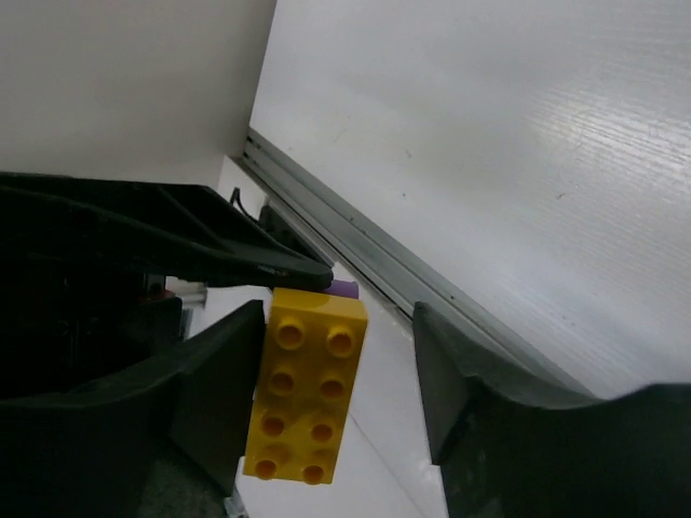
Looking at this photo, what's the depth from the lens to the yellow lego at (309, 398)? around 13.6 cm
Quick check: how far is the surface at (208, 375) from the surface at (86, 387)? around 2.4 cm
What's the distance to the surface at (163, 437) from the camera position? around 7.2 cm
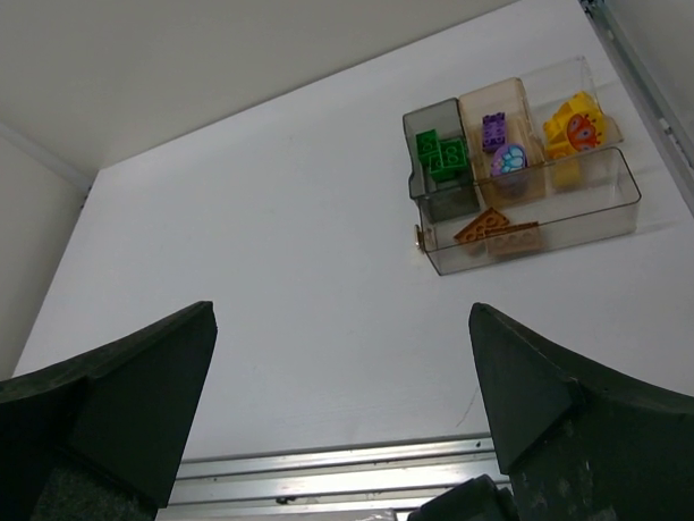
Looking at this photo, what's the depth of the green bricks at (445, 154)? around 59.7 cm
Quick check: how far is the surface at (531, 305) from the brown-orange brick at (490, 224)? around 11.7 cm
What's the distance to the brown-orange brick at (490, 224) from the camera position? around 55.0 cm
